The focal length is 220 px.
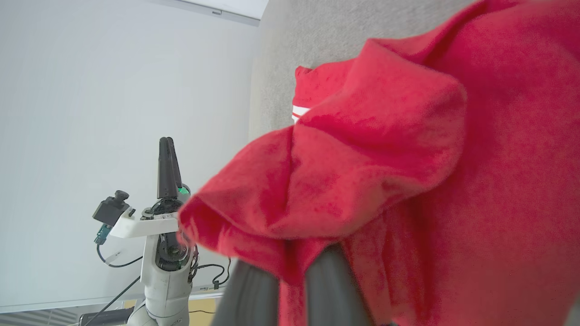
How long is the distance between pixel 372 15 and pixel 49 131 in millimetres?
876

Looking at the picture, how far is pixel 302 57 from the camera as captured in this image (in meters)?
0.34

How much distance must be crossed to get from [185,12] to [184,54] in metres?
0.14

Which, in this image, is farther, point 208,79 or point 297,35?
point 208,79

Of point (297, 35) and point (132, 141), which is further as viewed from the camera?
point (132, 141)

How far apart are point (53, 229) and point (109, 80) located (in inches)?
18.83

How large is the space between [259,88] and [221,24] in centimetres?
38.3

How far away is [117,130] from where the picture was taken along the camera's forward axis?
671 mm

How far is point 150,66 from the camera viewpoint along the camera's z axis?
2.291 feet

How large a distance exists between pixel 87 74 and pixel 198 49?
335 millimetres

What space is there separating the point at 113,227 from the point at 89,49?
0.66 metres

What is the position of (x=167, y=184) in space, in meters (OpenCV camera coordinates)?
(-0.163, 0.033, 0.296)

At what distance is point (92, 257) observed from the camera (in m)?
0.66

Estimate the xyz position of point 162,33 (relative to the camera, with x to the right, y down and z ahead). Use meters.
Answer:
(-0.412, -0.413, 0.707)

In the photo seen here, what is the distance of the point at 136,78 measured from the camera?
68.5 cm

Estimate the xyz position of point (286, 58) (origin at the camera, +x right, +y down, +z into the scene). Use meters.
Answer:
(-0.005, -0.184, 0.400)

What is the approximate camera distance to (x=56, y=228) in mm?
626

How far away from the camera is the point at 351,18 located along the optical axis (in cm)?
22.6

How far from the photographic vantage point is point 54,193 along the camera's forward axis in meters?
0.62

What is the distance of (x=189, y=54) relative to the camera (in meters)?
0.74

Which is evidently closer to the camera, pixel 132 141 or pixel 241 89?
pixel 132 141
